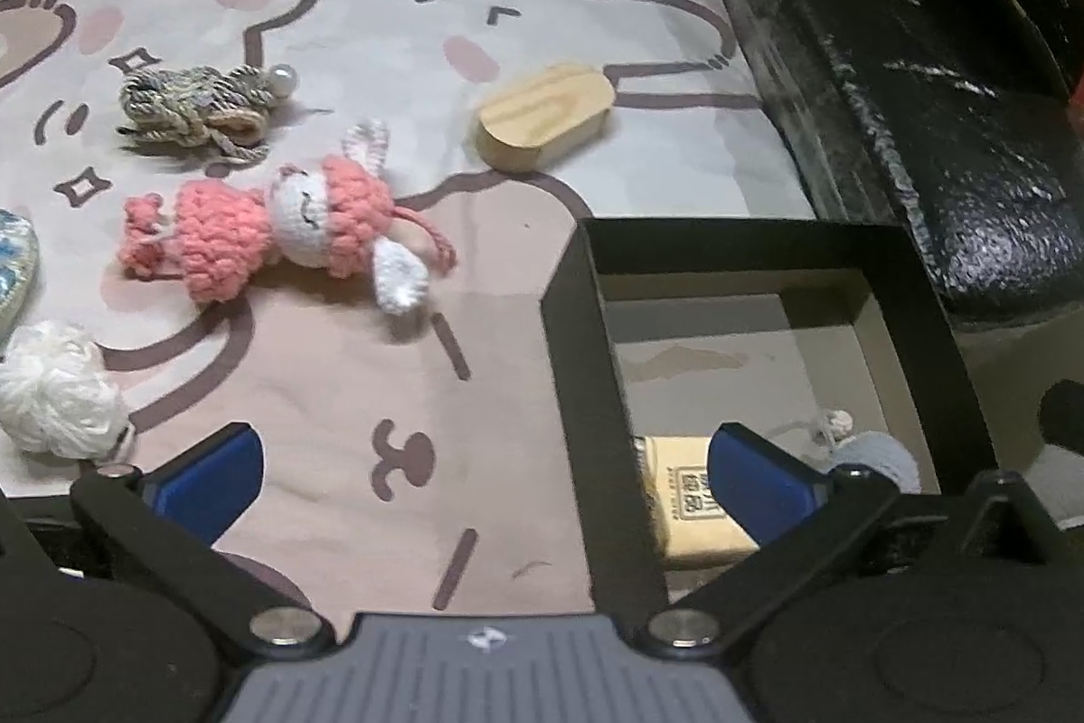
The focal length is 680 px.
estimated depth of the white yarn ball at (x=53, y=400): 23 centimeters
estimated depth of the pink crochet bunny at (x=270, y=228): 29 centimeters
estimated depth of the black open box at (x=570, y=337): 28 centimeters
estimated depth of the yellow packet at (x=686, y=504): 26 centimeters
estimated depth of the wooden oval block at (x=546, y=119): 37 centimeters
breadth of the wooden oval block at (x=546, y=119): 5 centimeters
